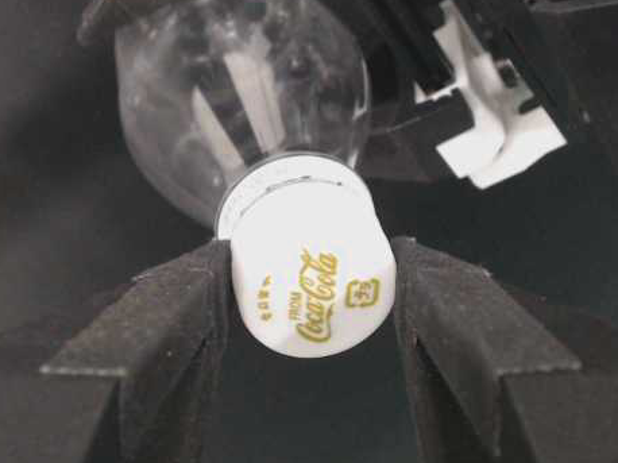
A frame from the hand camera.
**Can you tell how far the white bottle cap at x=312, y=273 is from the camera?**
16.7cm

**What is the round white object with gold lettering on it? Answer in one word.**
Cap

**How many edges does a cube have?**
12 edges

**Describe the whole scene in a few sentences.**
A clear plastic bottle with a white cap points toward the camera, with two dark gripper fingers on either side of the cap. The cap carries gold printing. The background is mostly dark, with a white, angular object at the upper right.

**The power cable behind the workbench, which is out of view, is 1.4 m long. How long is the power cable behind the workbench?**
1.4 m

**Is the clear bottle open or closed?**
The bottle is closed.

